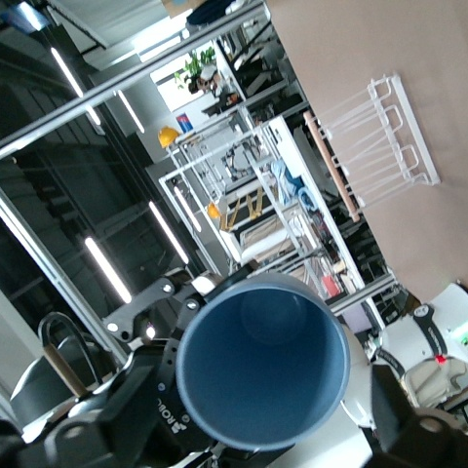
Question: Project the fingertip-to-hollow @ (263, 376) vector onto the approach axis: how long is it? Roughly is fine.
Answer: 4 centimeters.

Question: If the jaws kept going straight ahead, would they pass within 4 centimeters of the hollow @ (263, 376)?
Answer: Yes.

